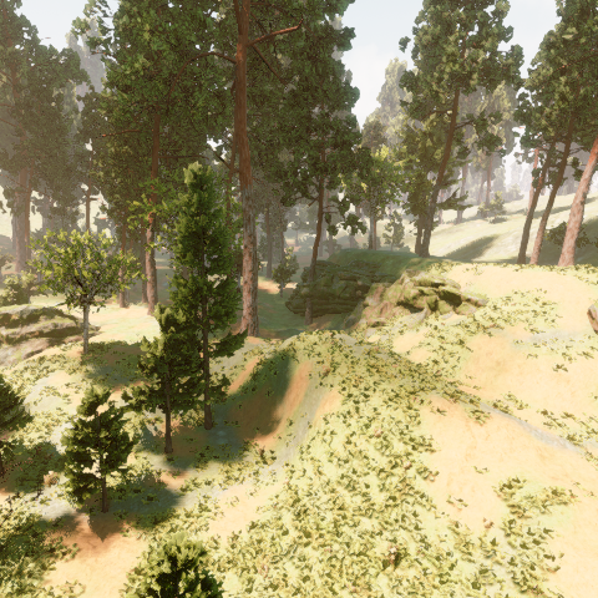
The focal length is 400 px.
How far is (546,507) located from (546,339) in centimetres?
1264

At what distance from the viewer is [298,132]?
38.2 m

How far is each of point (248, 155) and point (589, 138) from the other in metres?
29.6

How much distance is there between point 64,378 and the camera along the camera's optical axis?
93.5 feet

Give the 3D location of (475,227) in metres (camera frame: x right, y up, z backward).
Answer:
(34.79, 14.25, -81.59)

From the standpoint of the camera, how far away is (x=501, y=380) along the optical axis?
2411 centimetres

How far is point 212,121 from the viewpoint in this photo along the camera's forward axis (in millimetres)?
41055

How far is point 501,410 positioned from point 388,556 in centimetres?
939

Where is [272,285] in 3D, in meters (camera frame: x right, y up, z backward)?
(-4.58, 2.16, -65.36)

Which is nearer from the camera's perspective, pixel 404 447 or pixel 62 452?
pixel 404 447

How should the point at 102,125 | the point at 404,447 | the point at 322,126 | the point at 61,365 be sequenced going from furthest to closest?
1. the point at 102,125
2. the point at 322,126
3. the point at 61,365
4. the point at 404,447

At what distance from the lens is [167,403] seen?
2232cm

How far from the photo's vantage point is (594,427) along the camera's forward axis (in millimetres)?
20769

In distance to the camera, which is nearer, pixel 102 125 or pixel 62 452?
pixel 62 452

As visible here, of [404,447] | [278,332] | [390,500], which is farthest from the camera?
[278,332]

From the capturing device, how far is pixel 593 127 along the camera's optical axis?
3910 centimetres

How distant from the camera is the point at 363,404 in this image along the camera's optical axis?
2044 cm

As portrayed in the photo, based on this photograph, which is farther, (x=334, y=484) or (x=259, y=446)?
(x=259, y=446)

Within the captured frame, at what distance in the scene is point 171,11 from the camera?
35.9 m

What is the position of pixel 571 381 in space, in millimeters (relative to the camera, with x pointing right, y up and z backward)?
(14744, -4514, -22600)

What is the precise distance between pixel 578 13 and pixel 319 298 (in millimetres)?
31401

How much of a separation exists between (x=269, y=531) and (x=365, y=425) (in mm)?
6415

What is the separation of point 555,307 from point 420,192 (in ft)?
95.2
